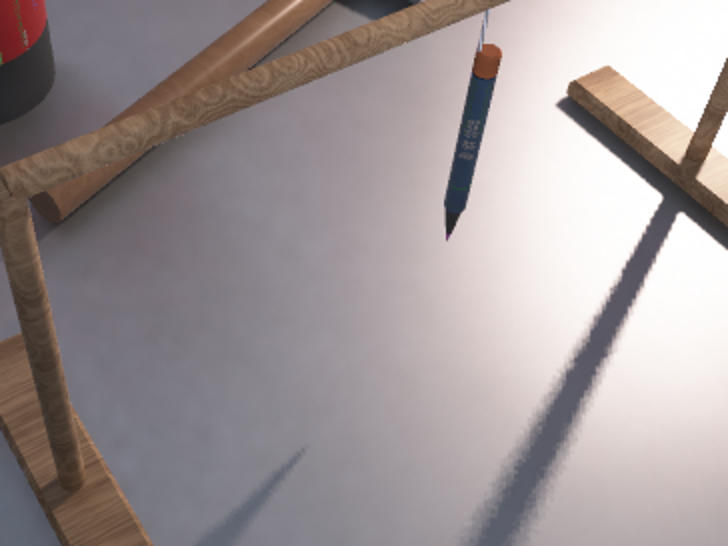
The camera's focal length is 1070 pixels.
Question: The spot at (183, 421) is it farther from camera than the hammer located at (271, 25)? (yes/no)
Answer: no

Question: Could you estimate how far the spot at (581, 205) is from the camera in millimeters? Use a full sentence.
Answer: The range from the camera to the spot at (581, 205) is 572 millimeters.

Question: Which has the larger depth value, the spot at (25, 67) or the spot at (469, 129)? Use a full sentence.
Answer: Of the spot at (25, 67) and the spot at (469, 129), the one with the larger depth is the spot at (25, 67).

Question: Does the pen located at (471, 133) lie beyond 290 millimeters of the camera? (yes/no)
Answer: yes

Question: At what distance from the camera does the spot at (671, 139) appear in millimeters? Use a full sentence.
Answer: From the lens, the spot at (671, 139) is about 592 millimeters away.

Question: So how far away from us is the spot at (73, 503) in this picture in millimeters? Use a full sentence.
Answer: The image puts the spot at (73, 503) at a depth of 425 millimeters.

